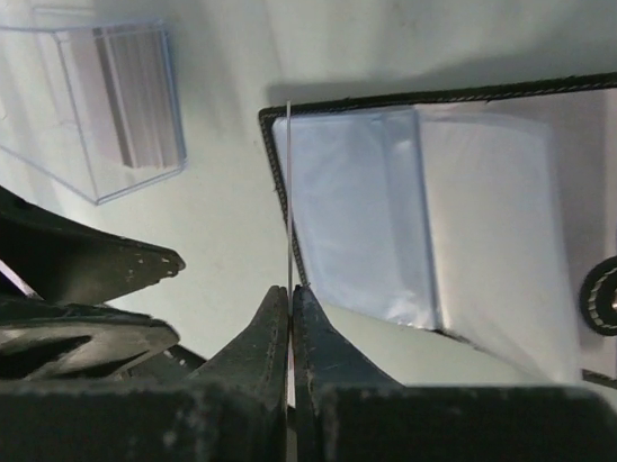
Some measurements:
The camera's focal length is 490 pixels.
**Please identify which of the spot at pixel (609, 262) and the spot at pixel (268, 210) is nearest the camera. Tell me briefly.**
The spot at pixel (609, 262), I think.

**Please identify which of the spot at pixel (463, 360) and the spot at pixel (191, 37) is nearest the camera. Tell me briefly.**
The spot at pixel (463, 360), I think.

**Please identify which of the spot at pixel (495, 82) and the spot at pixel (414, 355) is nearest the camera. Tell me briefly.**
The spot at pixel (495, 82), I think.

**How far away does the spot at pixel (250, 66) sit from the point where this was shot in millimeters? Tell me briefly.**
237mm, roughly.

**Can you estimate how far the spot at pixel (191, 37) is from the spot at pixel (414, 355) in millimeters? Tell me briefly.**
About 201mm apart.

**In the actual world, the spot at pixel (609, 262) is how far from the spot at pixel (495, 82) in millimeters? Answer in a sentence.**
My estimate is 67mm.

